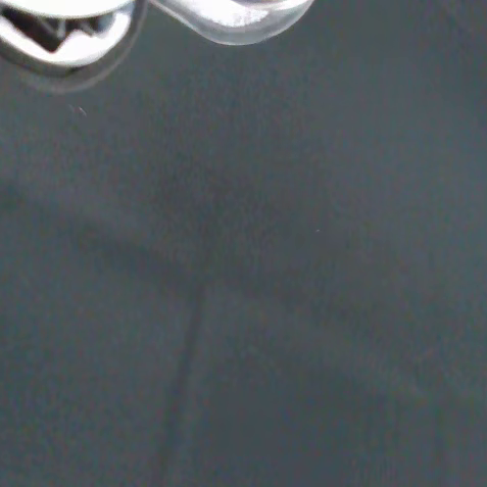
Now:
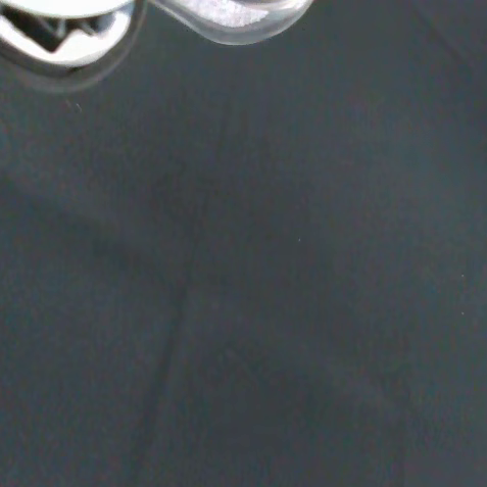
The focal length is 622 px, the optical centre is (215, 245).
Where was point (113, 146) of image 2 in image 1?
[119, 147]
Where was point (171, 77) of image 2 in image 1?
[174, 74]
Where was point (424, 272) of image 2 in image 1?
[451, 255]
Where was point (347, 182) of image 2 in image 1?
[364, 168]
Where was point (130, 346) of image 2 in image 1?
[147, 347]
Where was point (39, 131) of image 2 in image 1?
[42, 136]
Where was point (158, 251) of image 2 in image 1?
[171, 250]
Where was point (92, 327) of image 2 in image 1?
[107, 330]
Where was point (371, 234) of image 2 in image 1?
[392, 220]
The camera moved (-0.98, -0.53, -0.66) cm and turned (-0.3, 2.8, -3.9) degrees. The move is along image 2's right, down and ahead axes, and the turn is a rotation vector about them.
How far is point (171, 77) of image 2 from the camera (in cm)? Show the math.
Same point in image 1: (174, 74)
Lens distortion: small
Without the rotation = (174, 74) rotated by (0.3, -2.8, 3.9) degrees = (155, 66)
Shift in x = 155 - 171 = -16 px
Pixels from centre = 155 - 215 = -60 px
Depth = (focal length × move right - pixels from centre × move ahead) / shift = (622 × (-0.98) - (-60) × (-0.66)) / (-16) = (-609.56 - 39.6) / (-16) = -649.16 / (-16) = 40.6 cm
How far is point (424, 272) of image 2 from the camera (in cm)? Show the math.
Same point in image 1: (451, 255)
Lens distortion: small
Without the rotation = (451, 255) rotated by (0.3, -2.8, 3.9) degrees = (416, 266)
Shift in x = 416 - 424 = -8 px, too small to triangulate
Depth by eye ≈ 55.9 cm
